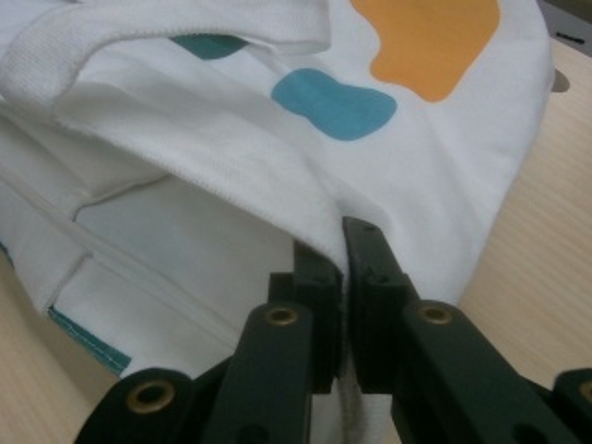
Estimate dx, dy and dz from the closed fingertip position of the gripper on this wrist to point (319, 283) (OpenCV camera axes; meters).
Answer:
(-0.004, 0.004, -0.032)

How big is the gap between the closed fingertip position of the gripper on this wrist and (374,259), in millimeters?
27

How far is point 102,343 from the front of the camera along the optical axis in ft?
0.475

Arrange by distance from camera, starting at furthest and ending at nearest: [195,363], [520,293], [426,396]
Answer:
[520,293] > [195,363] > [426,396]

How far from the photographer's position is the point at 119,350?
143 mm

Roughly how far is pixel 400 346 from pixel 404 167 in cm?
12.2

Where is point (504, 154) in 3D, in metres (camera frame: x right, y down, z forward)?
(0.099, -0.032, 0.191)

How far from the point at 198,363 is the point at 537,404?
0.119 metres

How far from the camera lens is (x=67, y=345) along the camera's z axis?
15.6cm

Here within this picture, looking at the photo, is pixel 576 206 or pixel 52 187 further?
pixel 576 206

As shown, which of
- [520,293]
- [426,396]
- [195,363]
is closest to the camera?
[426,396]

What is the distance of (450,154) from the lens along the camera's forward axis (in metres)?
0.189

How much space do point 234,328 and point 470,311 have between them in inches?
4.58

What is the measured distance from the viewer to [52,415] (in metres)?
0.142

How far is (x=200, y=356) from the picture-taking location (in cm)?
14.8

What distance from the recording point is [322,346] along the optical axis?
0.081 meters

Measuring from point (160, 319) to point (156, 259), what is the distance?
24 millimetres

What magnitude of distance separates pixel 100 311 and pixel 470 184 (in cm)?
16.4

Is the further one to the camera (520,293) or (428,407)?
(520,293)

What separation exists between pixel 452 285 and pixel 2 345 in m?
0.171

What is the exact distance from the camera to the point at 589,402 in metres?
0.055

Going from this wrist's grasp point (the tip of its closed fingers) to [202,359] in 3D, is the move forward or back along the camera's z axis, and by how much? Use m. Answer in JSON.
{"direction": "forward", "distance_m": 0.035}

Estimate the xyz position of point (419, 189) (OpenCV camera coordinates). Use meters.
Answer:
(0.053, -0.014, 0.172)

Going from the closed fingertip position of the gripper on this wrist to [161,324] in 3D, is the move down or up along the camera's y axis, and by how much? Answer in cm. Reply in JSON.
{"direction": "down", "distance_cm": 3.2}

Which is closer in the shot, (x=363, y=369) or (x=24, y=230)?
(x=363, y=369)

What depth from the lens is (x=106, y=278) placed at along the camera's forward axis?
0.164 m

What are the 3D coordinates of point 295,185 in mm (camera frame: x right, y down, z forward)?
(0, -10, 112)
